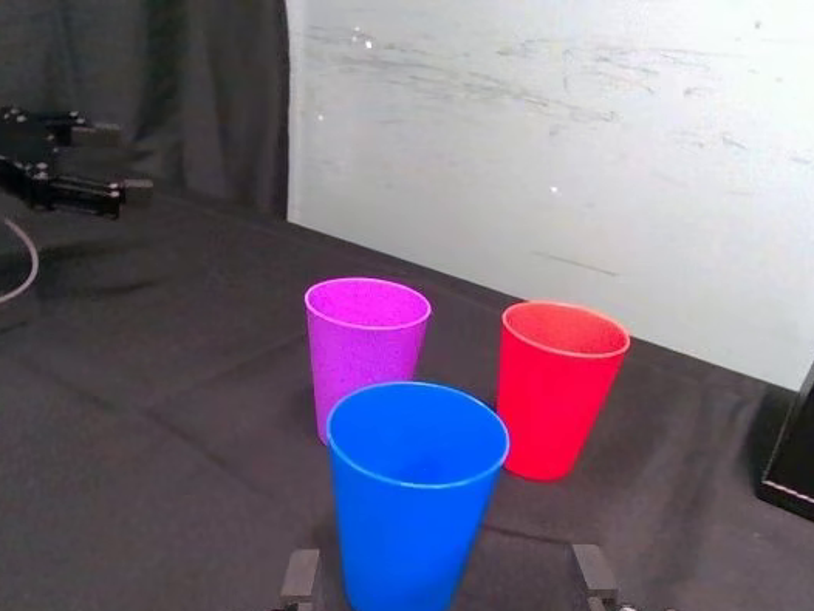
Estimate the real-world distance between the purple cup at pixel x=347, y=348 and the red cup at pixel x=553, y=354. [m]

0.096 metres.

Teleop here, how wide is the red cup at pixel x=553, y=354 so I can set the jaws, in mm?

52 millimetres.

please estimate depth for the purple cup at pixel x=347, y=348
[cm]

28.9 centimetres.

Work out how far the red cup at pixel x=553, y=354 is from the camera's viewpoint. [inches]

11.1 inches.

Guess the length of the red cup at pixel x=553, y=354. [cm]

9.4 centimetres.

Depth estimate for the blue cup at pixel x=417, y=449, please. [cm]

25.3 centimetres.

